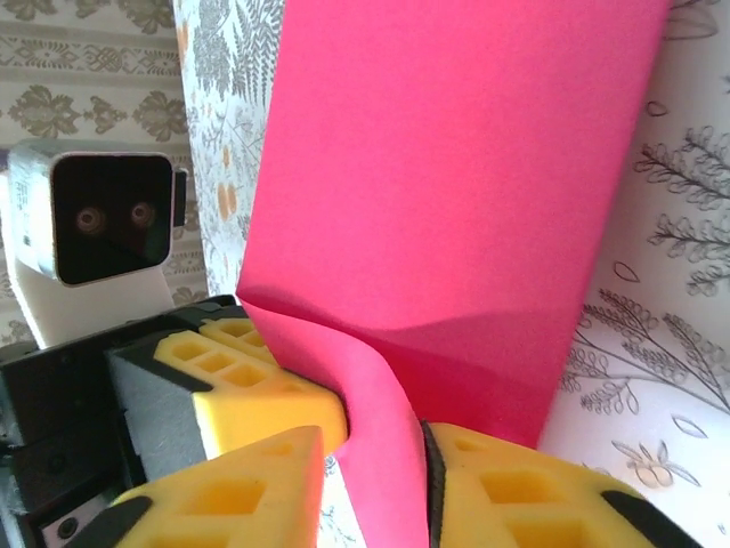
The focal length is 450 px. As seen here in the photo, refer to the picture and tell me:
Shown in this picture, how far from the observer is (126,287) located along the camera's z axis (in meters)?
0.167

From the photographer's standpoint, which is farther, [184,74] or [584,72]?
[184,74]

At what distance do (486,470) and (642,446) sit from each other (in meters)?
0.065

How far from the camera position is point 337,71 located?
0.110 meters

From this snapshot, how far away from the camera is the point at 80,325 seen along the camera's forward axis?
152mm

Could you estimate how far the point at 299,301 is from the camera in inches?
5.07

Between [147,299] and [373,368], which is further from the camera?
[147,299]

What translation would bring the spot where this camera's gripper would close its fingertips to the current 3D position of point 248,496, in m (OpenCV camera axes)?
(-0.020, 0.000, -0.023)

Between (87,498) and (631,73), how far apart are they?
0.191 meters

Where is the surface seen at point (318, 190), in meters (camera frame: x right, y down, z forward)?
(-0.013, -0.022, 0.120)

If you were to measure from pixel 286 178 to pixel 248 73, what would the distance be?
0.801 feet

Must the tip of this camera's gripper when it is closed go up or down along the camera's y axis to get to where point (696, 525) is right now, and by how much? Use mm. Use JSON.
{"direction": "down", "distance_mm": 22}

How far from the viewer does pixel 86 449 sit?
0.457ft

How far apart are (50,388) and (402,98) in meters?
0.130

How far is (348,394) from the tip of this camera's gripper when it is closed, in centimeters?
3.1

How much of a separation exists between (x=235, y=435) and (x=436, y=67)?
10.3cm

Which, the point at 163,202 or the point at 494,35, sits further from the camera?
the point at 163,202

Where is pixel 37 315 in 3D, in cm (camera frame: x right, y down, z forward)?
(-10.8, 1.4, 14.3)

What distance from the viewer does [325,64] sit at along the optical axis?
112 millimetres

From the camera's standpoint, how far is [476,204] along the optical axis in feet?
0.346

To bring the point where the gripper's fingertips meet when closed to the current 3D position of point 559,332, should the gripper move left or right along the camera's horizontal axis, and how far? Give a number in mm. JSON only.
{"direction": "right", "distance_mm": 46}

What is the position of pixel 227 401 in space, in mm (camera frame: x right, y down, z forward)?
(-37, 33, 115)

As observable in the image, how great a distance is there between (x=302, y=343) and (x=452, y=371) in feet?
0.139

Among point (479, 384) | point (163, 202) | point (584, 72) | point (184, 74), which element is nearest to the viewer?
point (584, 72)

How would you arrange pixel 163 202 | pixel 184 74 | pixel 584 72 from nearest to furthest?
pixel 584 72 → pixel 163 202 → pixel 184 74

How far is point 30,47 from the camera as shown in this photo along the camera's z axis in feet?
1.775

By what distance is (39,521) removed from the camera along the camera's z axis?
13.3 cm
